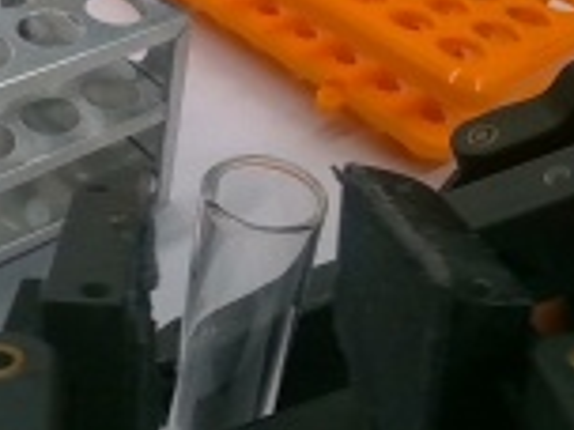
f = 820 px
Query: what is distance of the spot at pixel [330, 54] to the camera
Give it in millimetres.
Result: 340 mm
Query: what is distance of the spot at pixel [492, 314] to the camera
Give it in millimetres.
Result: 73 mm
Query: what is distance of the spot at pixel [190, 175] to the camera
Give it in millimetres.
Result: 302 mm
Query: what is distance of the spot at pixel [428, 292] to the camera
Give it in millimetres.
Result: 76 mm
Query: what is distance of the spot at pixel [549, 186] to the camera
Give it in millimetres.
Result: 123 mm
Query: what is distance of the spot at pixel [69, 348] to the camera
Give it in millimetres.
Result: 76 mm
